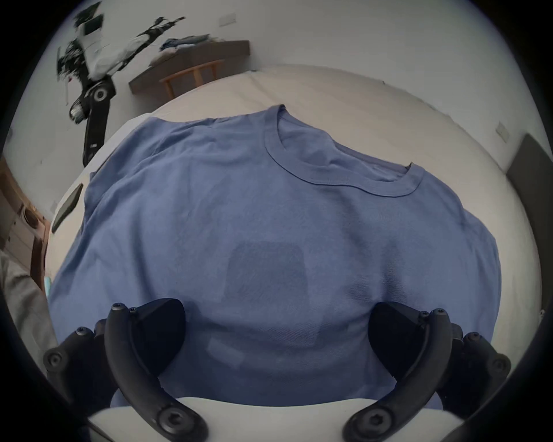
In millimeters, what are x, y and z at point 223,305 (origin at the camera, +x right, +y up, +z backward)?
(-33, -51, -88)

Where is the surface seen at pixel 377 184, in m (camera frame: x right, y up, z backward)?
(0.093, 0.034, -0.131)

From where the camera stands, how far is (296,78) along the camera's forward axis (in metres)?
0.405

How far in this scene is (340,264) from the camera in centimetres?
9.7

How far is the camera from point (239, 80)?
40.4 centimetres

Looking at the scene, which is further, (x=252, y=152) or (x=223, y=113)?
(x=223, y=113)

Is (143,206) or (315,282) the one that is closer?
(315,282)

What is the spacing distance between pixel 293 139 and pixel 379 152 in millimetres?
105

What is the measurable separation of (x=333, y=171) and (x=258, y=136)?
0.094 m

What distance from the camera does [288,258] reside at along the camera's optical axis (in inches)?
4.02

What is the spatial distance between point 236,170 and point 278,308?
0.116 metres

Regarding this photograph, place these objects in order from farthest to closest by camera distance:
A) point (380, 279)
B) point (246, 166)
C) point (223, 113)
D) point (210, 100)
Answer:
point (210, 100) → point (223, 113) → point (246, 166) → point (380, 279)

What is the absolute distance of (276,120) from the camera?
18.5cm

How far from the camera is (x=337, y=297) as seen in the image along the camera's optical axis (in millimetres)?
88

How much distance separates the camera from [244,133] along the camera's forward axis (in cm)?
17.7

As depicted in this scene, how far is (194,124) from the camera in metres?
0.201

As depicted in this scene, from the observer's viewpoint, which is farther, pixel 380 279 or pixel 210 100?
pixel 210 100

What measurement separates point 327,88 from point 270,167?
1.304 feet

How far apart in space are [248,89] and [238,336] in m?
0.461

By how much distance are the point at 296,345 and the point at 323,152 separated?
165mm

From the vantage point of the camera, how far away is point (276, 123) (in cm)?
18.3

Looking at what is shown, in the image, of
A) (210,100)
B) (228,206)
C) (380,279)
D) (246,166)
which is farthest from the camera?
(210,100)

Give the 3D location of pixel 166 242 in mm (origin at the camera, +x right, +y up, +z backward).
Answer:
(-87, -16, -109)
